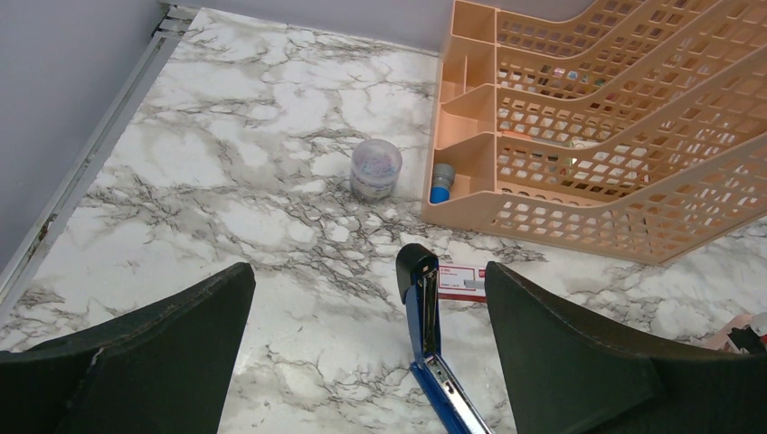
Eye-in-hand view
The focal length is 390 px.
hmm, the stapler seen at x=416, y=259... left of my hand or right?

Right.

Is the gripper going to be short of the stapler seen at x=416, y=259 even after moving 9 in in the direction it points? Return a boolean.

False

